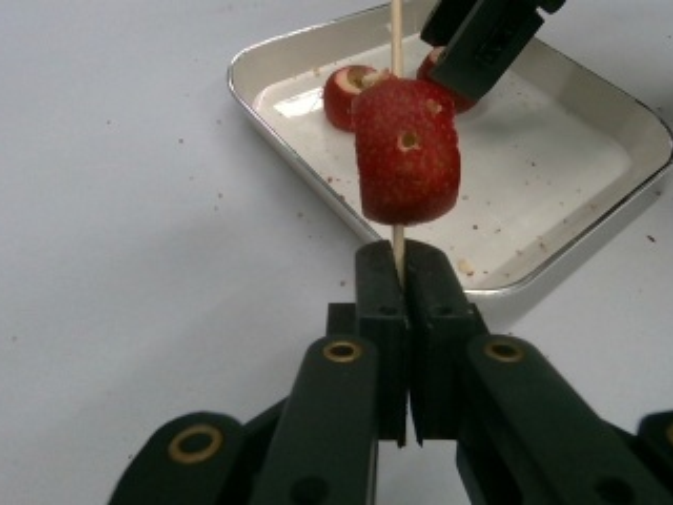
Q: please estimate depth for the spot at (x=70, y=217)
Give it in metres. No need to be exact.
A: In this image, the depth of the spot at (x=70, y=217) is roughly 0.16 metres.
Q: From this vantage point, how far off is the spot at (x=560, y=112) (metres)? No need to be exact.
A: The distance between the lens and the spot at (x=560, y=112) is 0.22 metres.
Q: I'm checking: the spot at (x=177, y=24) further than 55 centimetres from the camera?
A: no
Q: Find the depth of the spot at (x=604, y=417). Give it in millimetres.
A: The camera sees the spot at (x=604, y=417) at a depth of 133 millimetres.
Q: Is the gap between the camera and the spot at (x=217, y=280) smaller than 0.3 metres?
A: yes
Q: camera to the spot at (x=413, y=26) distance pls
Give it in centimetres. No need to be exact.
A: From the lens, the spot at (x=413, y=26) is about 24 centimetres away.
